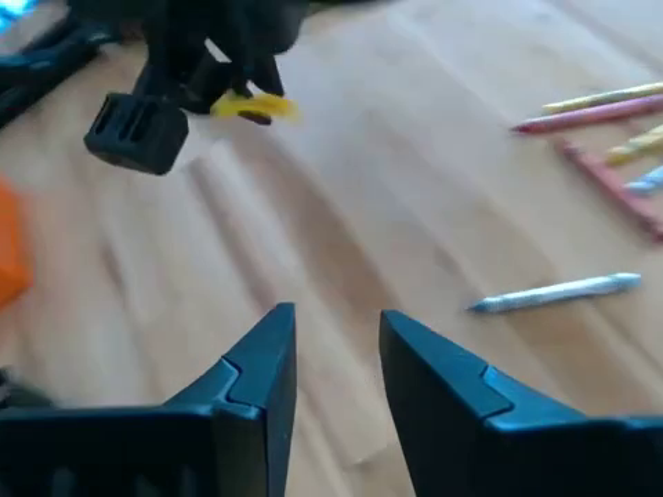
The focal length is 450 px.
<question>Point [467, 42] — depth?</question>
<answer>Depth: 355 mm.</answer>
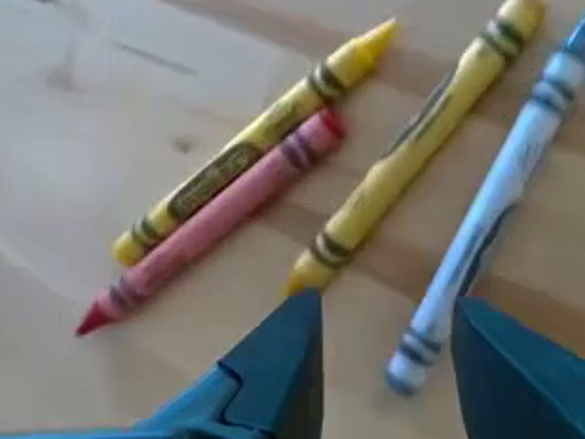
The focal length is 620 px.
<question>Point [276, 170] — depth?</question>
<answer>Depth: 150 mm.</answer>
